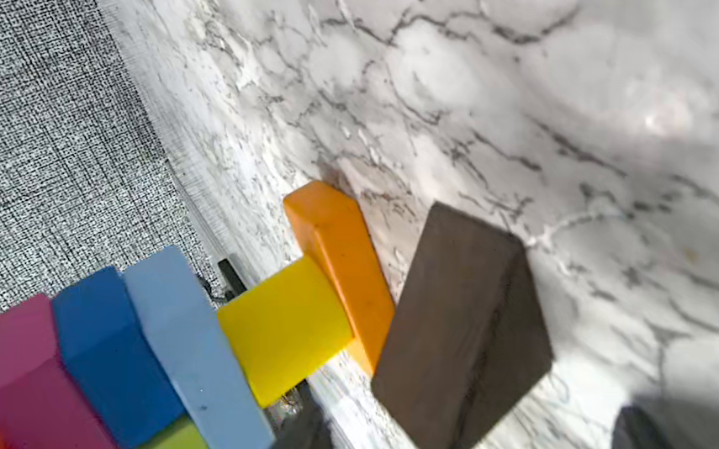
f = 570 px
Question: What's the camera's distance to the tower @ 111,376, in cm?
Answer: I'd estimate 15.2 cm.

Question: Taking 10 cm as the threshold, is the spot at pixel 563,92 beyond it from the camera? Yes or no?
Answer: No.

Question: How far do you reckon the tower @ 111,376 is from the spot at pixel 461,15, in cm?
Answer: 11.6 cm

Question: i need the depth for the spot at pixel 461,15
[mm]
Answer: 81 mm.

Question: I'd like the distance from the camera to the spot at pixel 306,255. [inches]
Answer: Looks like 7.5 in.

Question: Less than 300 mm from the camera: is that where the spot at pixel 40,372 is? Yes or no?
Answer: Yes.

